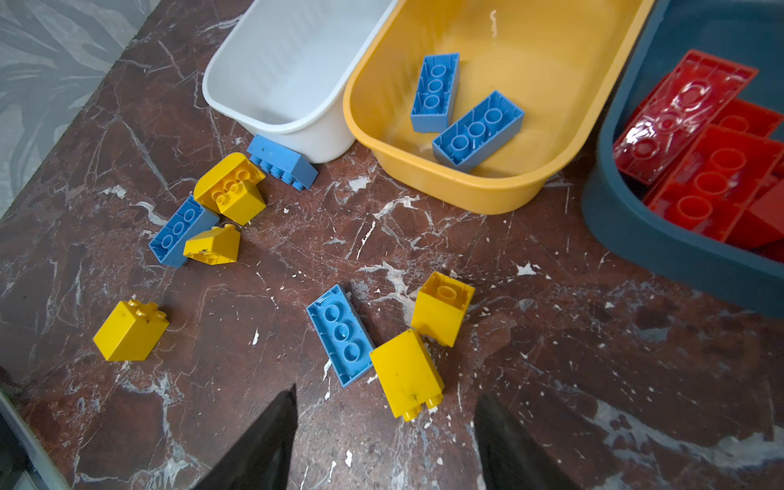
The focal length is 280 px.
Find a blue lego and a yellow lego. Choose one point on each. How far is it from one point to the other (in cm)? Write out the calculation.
Blue lego: at (333, 315), depth ~ 22.0 cm
Yellow lego: at (412, 383), depth ~ 16.6 cm
Gap in the image plane ~ 6.2 cm
Depth gap = 22.0 - 16.6 = 5.4 cm
Distance = sqrt(gap in the image plane**2 + depth gap**2) = sqrt(6.2**2 + 5.4**2) = 8.2 cm
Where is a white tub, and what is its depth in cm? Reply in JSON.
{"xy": [284, 62], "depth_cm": 32.7}
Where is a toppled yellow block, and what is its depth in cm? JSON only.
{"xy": [213, 247], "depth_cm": 24.7}
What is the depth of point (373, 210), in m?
0.25
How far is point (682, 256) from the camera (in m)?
0.13
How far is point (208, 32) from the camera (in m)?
0.42
